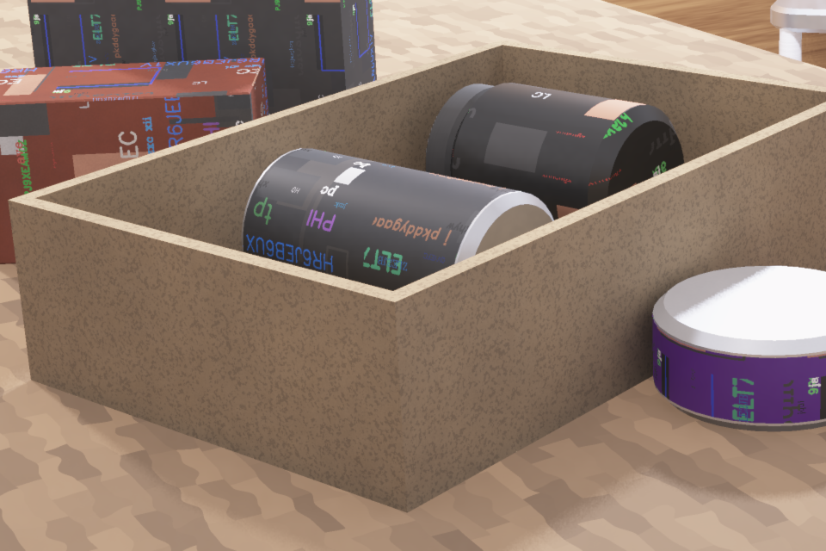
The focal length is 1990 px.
Estimate depth: point (x=523, y=171). I need it in cm. Round it. Spell it out.
Eighty-six centimetres
In terms of distance from the camera, does point (x=419, y=88) exceed point (x=569, y=387)? Yes or no?
Yes
Is point (x=686, y=151) nearer the camera than point (x=103, y=294), or is it the reverse?
Point (x=103, y=294)
What distance separates point (x=115, y=63) from the camera? I need it in cm. Round it. Spell it out.
One hundred centimetres
Roughly how far is point (x=115, y=63) from point (x=523, y=171) in the actual scene? I need it in cm. Round it. Spell it out.
Twenty-five centimetres
Has point (x=483, y=498) got more than 100 centimetres of space between it and the camera? Yes or no?
No
If you stretched a string from point (x=569, y=387) straight to point (x=103, y=294), how long would it be? I need it in cm. Round it. Spell it out.
Eighteen centimetres
